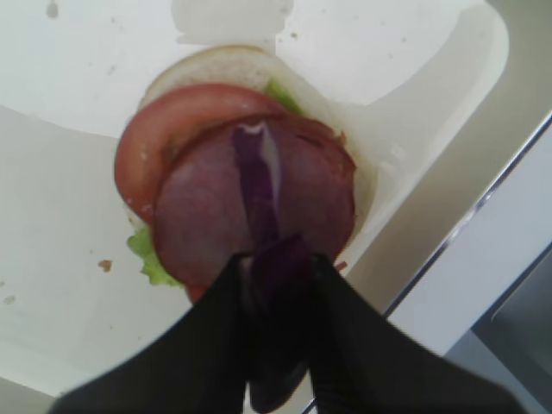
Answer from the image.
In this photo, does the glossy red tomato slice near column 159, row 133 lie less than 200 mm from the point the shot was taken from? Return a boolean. true
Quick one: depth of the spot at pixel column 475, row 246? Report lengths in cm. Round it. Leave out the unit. 18
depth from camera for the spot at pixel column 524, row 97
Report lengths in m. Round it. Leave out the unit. 0.14
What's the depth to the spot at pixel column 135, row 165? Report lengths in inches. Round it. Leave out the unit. 5
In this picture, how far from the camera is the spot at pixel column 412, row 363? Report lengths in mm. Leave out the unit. 65
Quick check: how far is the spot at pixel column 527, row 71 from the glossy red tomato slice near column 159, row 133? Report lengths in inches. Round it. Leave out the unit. 5
